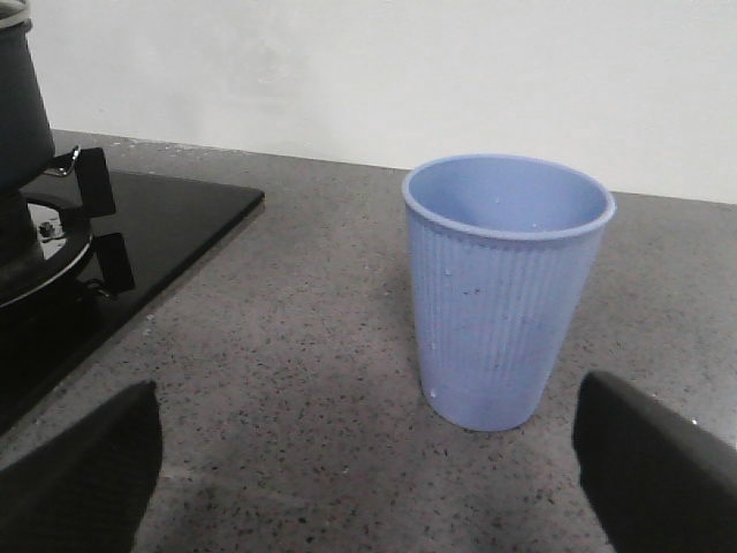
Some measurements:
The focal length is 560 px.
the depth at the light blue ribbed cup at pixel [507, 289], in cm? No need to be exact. 20 centimeters
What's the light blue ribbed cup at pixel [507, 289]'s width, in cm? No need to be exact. 7 centimeters
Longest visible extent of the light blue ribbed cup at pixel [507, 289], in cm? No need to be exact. 12 centimeters
